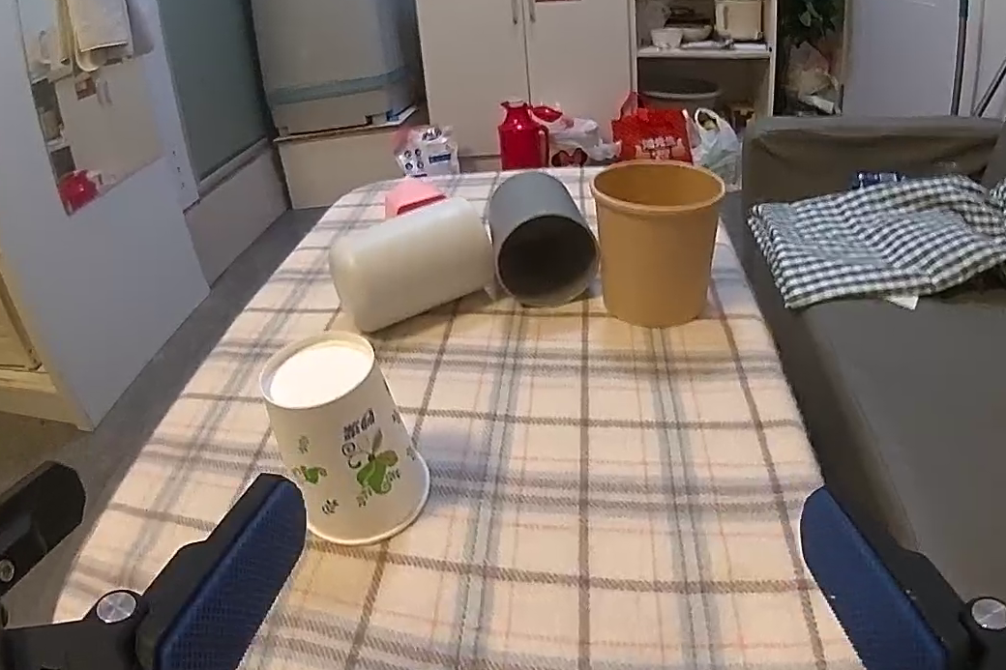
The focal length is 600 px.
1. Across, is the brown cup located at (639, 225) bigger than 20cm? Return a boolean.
False
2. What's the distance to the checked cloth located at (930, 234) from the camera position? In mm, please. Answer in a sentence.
The range from the camera to the checked cloth located at (930, 234) is 785mm.
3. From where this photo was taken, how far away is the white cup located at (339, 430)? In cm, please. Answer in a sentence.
From the viewpoint of this photo, the white cup located at (339, 430) is 22.8cm away.
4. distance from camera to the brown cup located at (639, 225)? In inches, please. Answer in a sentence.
The estimated depth of the brown cup located at (639, 225) from the camera is 13.7in.
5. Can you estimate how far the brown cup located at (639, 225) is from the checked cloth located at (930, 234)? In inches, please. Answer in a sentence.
The 3D distance between the checked cloth located at (930, 234) and the brown cup located at (639, 225) comes to 27.0in.
